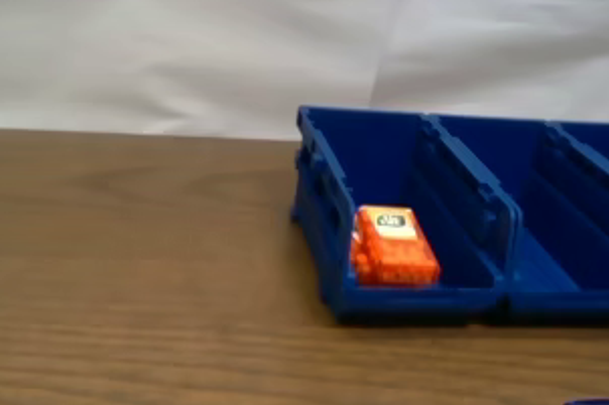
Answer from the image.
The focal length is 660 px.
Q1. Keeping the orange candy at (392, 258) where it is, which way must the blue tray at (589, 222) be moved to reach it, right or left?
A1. left

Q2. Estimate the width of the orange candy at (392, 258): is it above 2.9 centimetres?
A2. yes

